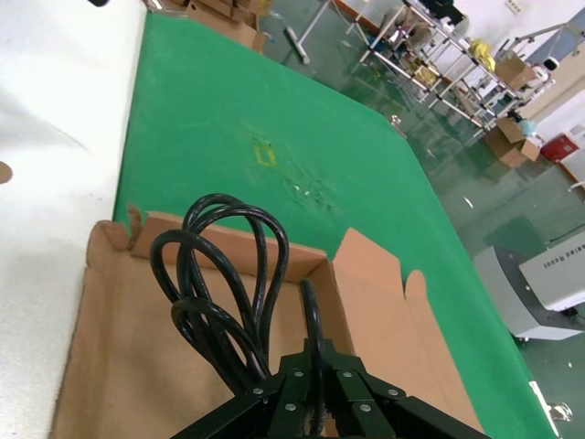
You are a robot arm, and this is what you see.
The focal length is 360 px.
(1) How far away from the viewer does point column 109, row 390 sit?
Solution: 0.23m.
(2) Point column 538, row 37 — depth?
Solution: 4.83m.
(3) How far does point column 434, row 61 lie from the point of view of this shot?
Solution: 4.42m.
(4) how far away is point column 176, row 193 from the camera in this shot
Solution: 0.37m.
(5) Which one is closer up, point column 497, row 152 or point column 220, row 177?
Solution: Point column 220, row 177.
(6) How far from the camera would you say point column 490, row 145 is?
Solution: 4.91m.
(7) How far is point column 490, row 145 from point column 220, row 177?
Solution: 5.38m.
